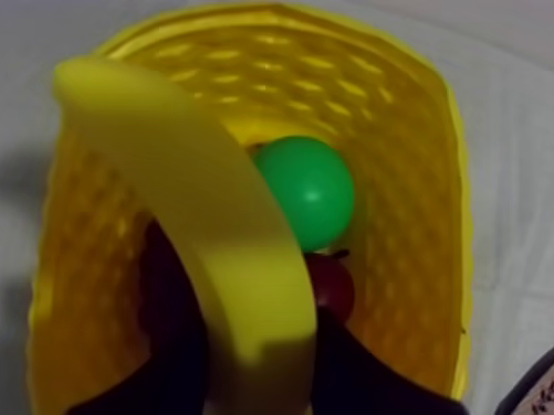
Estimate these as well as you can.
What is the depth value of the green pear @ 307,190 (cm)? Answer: about 25.5 centimetres
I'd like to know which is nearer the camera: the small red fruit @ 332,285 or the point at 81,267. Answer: the point at 81,267
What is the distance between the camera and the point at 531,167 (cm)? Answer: about 35.4 centimetres
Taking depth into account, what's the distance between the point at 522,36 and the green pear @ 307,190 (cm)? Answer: about 31.4 centimetres
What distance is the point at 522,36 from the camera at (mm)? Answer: about 367 millimetres
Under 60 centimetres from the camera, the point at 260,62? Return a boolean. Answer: true
